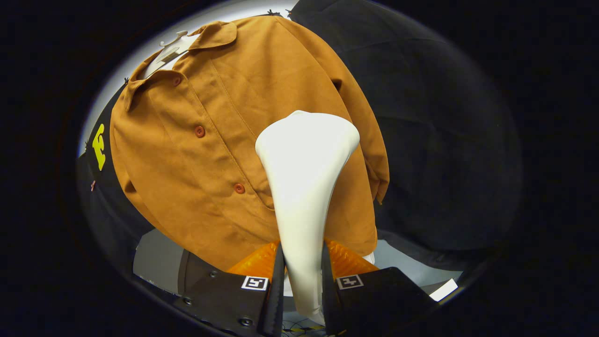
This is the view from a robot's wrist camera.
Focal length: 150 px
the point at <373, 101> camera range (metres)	0.524
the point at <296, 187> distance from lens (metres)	0.121
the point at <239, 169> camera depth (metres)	0.173
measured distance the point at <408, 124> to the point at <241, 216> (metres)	0.612
